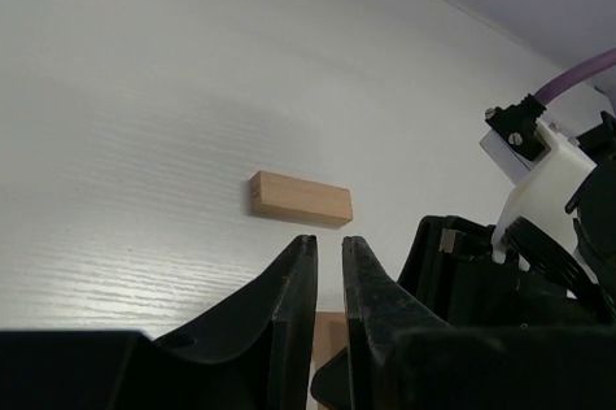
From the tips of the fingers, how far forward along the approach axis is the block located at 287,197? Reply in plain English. Ignoring sideways offset, the block located at 287,197 is ahead of the fingertips along the tool axis by 12.8 cm.
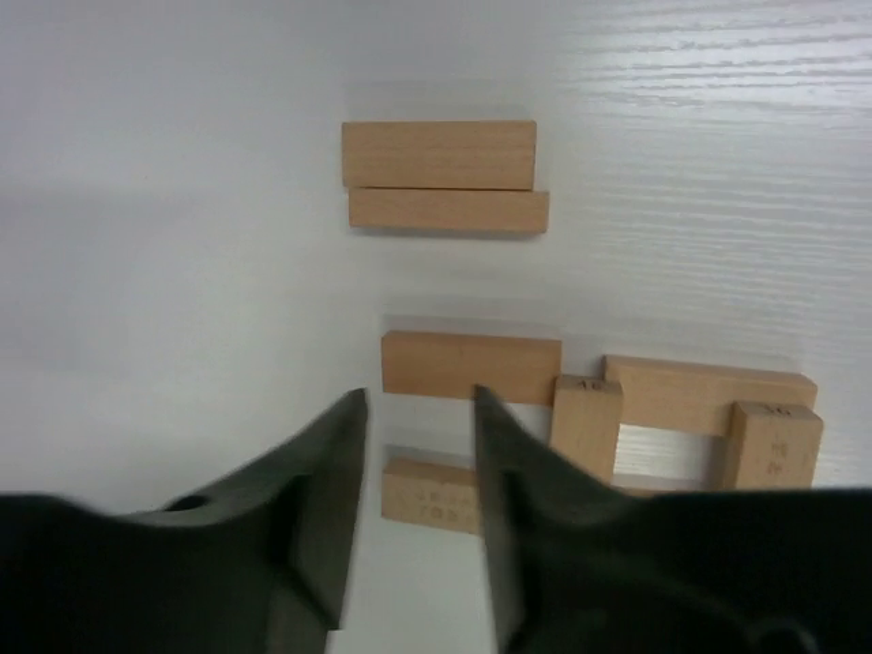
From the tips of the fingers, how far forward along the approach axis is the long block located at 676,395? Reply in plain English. Ignoring sideways offset, the long block located at 676,395 is ahead of the fingertips along the tool axis by 3.2 cm.
